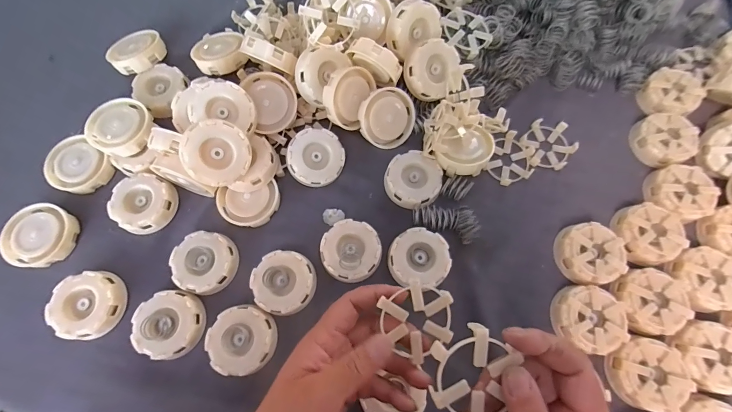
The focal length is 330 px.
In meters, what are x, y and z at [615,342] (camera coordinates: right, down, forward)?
(0.245, 0.134, 0.328)

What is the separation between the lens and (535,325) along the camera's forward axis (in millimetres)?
355

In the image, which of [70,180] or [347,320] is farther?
[70,180]

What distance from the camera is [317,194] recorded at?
1.296 ft

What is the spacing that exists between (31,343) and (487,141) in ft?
1.731

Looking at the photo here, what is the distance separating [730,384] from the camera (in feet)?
1.038

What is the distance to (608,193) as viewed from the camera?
40.0 cm

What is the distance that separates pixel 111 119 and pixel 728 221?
2.262 feet

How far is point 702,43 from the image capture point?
1.468ft

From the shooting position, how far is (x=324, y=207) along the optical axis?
0.391m

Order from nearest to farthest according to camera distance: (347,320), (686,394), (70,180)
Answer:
(347,320)
(686,394)
(70,180)

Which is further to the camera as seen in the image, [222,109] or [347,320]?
[222,109]

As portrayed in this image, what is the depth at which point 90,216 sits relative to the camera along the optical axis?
0.381 m

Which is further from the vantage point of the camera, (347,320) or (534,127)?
(534,127)

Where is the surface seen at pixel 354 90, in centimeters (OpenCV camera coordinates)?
(-1.2, -13.0, 37.5)

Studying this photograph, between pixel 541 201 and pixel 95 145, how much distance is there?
50.8 centimetres

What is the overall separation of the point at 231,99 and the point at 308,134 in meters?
0.087

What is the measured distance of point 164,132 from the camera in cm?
34.3

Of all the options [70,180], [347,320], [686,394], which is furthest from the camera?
[70,180]

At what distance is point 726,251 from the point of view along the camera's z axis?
35.8 cm

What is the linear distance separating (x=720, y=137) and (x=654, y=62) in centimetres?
12.3

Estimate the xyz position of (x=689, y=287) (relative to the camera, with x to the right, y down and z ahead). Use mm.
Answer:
(334, 84, 343)

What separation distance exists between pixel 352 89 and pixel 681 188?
38.4 cm
